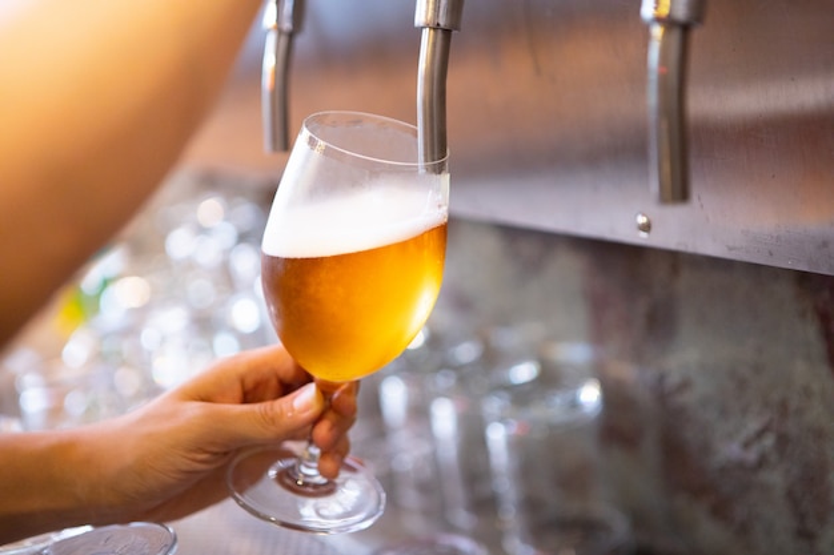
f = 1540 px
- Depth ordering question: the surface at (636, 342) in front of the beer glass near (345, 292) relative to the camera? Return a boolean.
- False
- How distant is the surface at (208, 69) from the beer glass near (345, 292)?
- ~12 centimetres.
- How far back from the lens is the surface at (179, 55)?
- ~66 centimetres.
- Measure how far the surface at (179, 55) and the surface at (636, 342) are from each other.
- ~40 centimetres.
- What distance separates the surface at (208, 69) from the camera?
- ~67 centimetres.
